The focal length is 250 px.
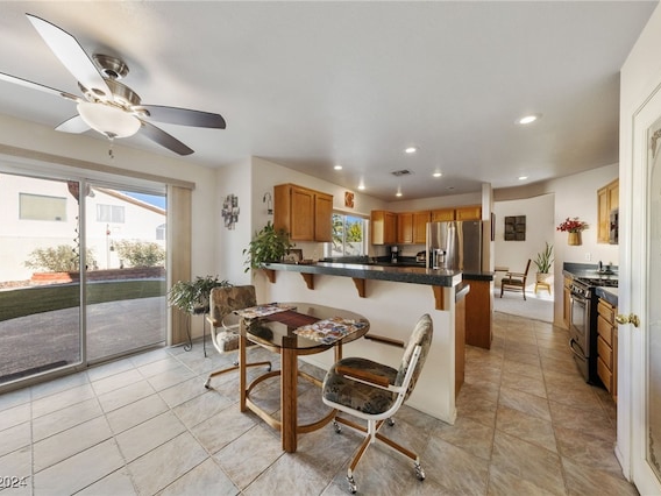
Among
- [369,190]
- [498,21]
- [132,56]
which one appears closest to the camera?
[498,21]

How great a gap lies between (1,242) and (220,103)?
253 cm

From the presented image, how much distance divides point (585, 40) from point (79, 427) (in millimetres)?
4124

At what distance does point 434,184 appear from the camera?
466cm

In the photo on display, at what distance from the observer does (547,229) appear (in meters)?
7.04

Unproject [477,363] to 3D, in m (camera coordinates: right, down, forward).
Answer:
(1.71, 1.34, 2.88)

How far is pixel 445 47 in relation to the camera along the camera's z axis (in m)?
1.42

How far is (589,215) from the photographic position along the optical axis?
3744mm

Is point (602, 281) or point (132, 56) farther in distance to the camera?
point (602, 281)

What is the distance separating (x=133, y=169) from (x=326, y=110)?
2.47m

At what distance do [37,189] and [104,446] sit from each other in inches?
102

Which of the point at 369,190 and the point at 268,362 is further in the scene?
the point at 369,190

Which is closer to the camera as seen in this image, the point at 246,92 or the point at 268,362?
the point at 246,92

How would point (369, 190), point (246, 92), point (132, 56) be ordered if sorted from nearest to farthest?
point (132, 56) → point (246, 92) → point (369, 190)

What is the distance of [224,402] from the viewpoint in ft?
7.13

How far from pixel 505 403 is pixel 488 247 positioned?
9.66ft

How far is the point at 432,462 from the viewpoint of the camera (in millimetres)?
1552

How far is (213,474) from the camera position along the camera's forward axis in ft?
4.90

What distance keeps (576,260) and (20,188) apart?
7051 millimetres

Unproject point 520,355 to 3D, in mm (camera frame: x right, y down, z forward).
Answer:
(2356, 1333, 3077)

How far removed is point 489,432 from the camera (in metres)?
1.80

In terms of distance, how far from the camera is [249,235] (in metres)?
3.31

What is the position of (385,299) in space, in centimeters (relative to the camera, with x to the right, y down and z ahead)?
(50, 47, 225)
